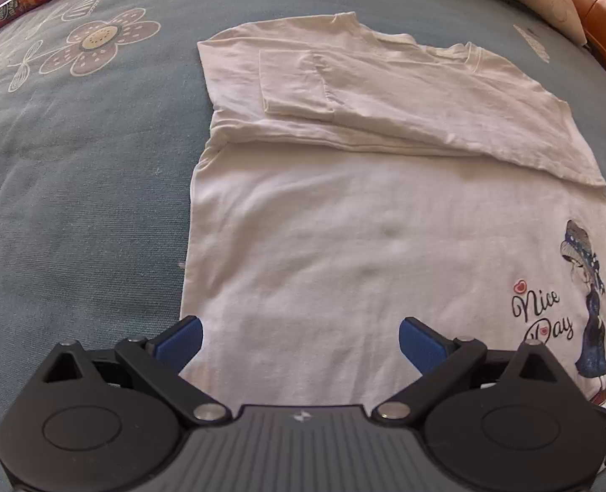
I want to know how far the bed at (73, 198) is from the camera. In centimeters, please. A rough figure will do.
19 centimeters
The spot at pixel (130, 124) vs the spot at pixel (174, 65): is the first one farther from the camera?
no
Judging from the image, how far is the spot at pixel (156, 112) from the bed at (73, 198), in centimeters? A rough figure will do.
10 centimeters
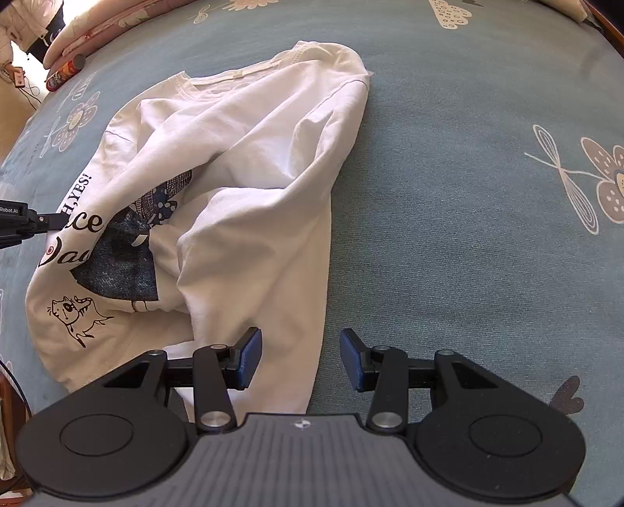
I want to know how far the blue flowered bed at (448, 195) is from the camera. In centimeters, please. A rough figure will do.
21 centimeters
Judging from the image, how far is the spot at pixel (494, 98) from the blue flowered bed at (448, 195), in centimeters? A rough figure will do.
15 centimeters
